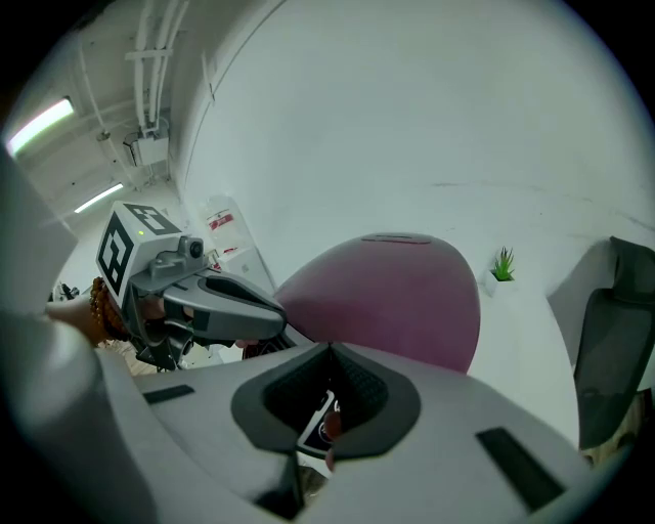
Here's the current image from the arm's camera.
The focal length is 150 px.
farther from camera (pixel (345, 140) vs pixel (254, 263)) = Pixel (254, 263)
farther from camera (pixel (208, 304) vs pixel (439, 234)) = Pixel (439, 234)
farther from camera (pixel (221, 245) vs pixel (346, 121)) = Pixel (221, 245)
